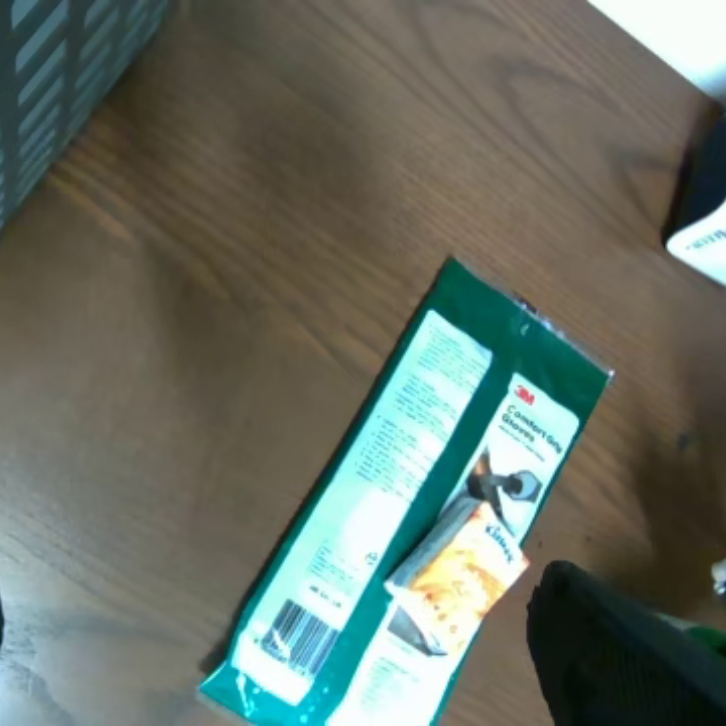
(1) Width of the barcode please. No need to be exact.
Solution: 4 cm.
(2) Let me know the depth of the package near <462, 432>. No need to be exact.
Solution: 40 cm.
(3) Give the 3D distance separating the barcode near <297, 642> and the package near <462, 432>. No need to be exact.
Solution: 16 cm.
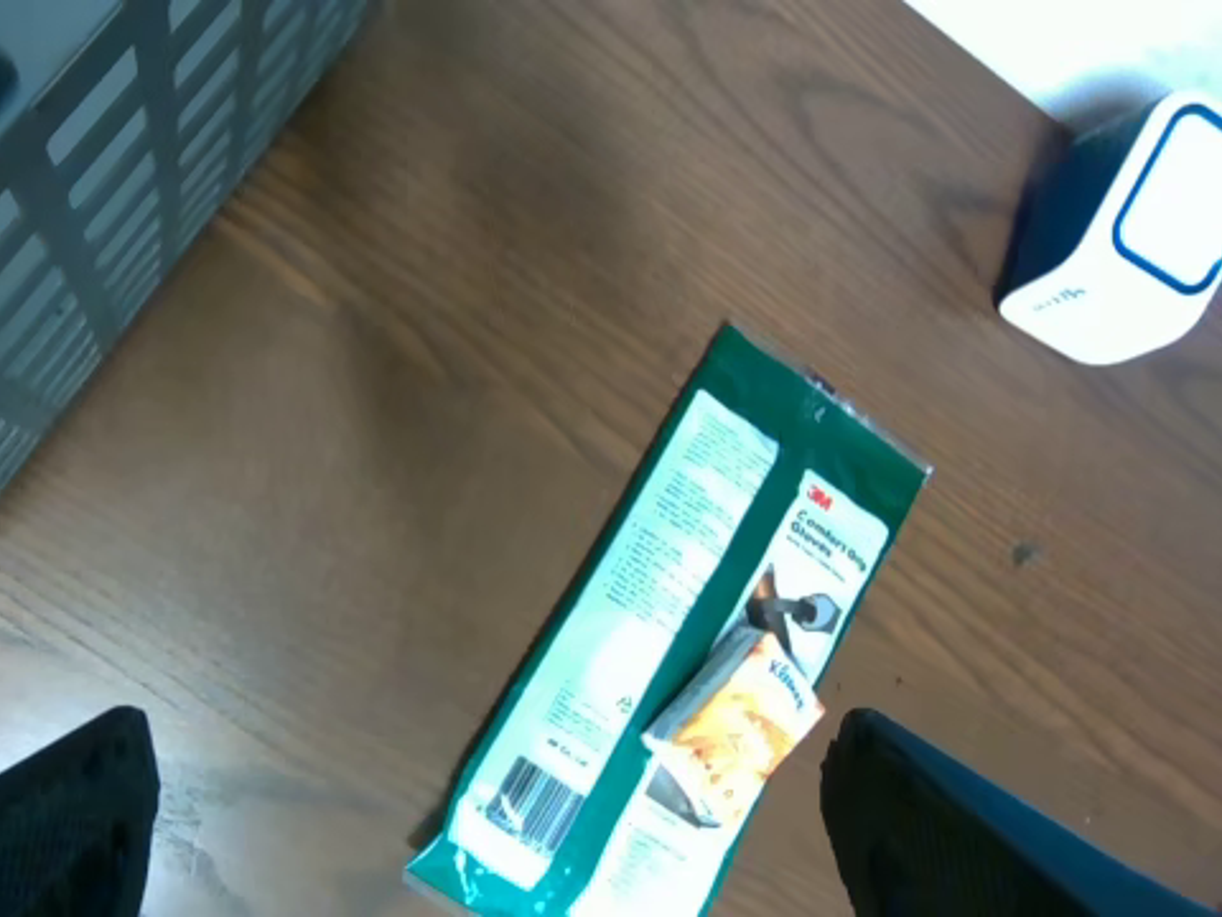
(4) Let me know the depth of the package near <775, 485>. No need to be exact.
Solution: 41 cm.
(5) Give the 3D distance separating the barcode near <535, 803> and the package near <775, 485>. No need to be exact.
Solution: 19 cm.
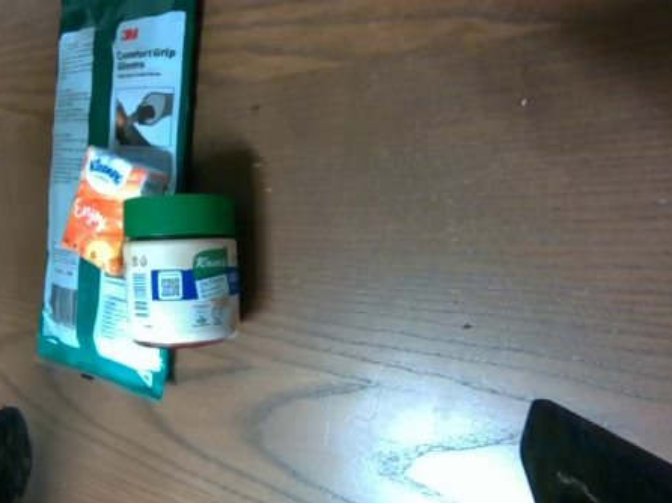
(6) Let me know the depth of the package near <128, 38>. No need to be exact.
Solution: 33 cm.
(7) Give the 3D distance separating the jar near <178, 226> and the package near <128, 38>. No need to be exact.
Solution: 16 cm.
